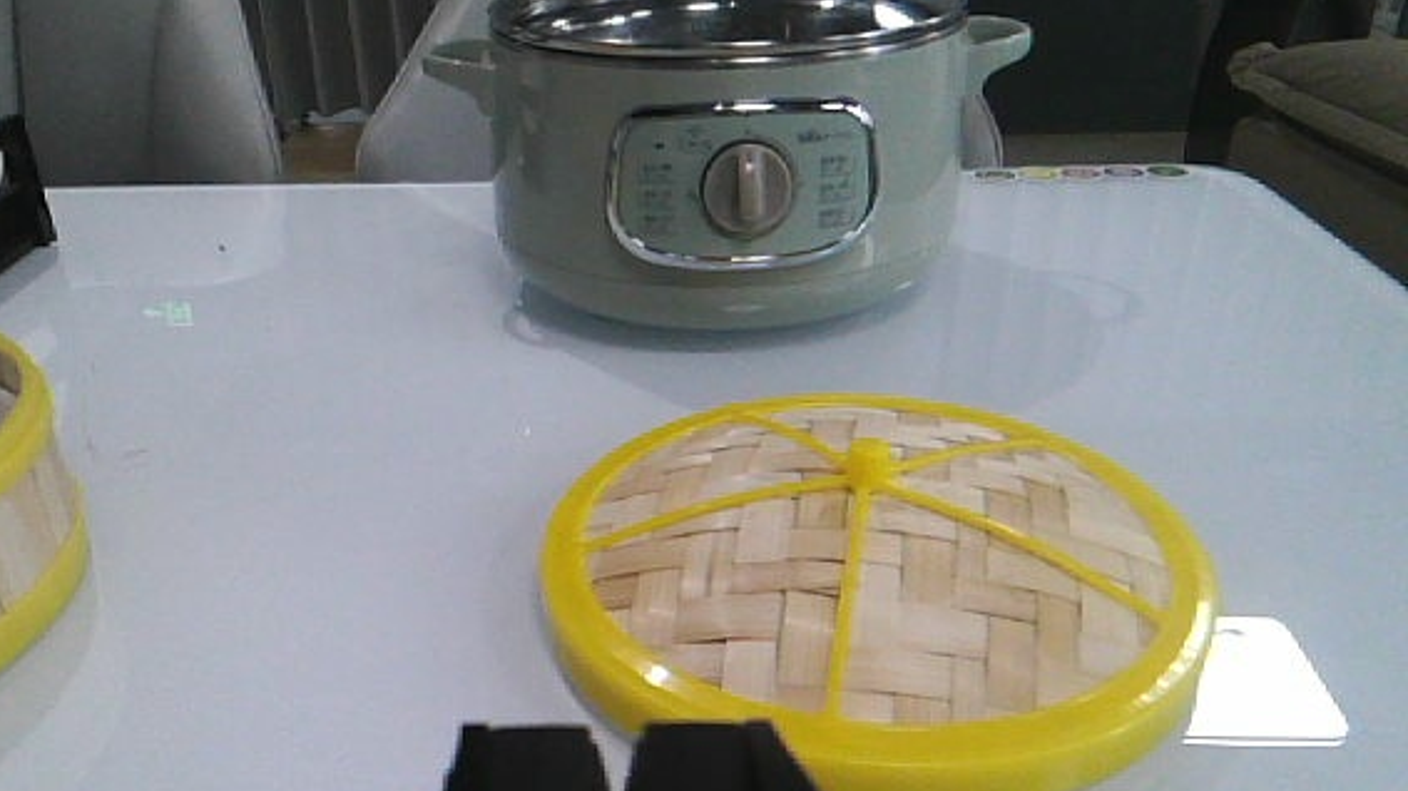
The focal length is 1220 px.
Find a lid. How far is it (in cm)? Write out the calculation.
Pixel: (963, 610)
Edges: (543, 579), (1211, 630)
Size in the image = √((1211 − 543)² + (630 − 579)²) = 670 px
Actual size ≈ 20.5 cm
Distance from the camera = focal length × actual size ÷ size in the image = 1220 × 20.5 ÷ 670 = 37.3 cm
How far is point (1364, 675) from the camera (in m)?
0.382
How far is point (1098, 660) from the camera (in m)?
0.355
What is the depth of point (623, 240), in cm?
56.3
